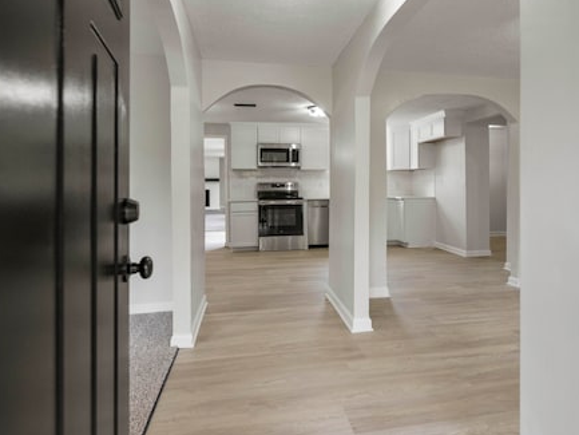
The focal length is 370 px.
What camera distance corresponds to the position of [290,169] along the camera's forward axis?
6.91m

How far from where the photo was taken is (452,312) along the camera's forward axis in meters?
3.20

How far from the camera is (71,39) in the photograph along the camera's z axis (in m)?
0.59

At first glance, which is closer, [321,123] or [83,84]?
[83,84]

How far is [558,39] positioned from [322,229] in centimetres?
592

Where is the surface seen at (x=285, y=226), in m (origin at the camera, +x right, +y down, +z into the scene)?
(-0.04, 0.15, 6.56)

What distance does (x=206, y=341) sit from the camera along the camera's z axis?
2.79 m

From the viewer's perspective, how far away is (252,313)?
3330 millimetres

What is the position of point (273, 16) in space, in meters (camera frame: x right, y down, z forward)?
(-0.10, -1.33, 2.40)

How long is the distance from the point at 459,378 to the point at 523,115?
5.56 feet

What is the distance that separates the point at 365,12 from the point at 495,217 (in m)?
6.54

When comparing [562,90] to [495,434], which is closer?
[562,90]

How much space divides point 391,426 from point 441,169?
5.31 meters

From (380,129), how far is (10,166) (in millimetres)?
3547

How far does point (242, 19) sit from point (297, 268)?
10.8 ft

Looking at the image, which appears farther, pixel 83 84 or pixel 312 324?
pixel 312 324

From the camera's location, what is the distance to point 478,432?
1.65m

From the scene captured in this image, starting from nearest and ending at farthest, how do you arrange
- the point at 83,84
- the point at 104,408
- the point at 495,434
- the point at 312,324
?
the point at 83,84, the point at 104,408, the point at 495,434, the point at 312,324

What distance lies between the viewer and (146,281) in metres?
3.43

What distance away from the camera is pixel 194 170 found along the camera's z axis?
9.62ft

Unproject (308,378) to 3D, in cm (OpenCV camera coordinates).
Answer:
(12, 92, 221)

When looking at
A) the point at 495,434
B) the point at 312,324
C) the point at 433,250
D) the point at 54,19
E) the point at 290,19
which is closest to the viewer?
the point at 54,19

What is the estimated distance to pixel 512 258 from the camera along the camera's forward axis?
13.7ft
